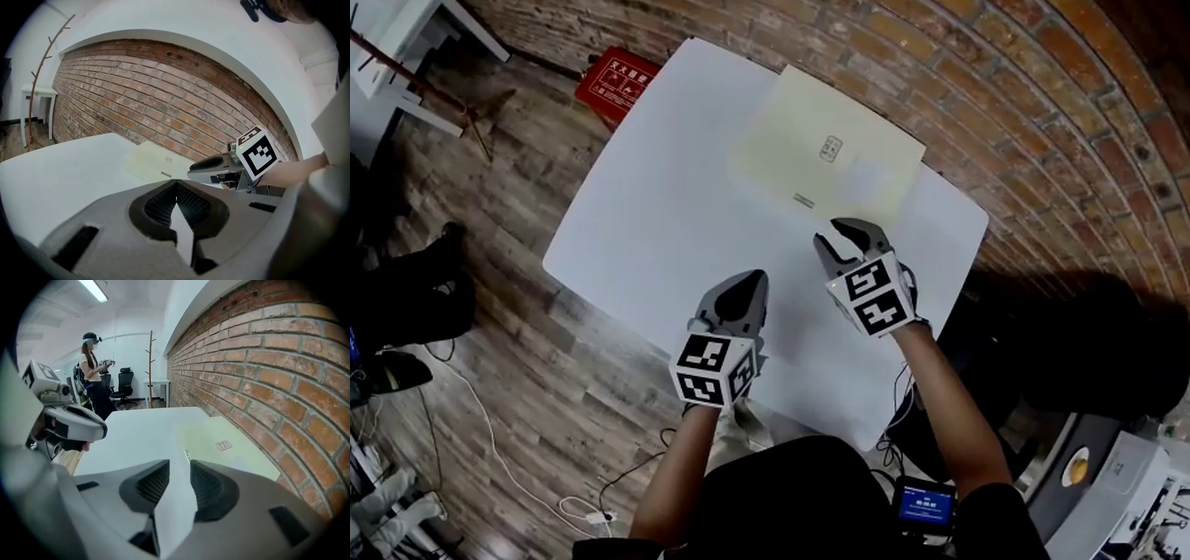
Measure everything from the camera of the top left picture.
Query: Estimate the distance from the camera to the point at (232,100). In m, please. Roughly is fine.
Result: 0.43
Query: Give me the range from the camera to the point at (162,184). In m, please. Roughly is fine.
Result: 0.09
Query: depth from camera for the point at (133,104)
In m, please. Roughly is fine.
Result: 0.46
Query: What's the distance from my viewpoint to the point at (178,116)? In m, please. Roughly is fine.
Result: 0.47
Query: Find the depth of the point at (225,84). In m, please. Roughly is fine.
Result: 0.42
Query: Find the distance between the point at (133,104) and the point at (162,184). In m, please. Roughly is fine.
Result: 0.52
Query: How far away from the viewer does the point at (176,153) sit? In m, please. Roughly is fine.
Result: 0.50
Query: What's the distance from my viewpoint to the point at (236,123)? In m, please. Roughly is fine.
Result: 0.46
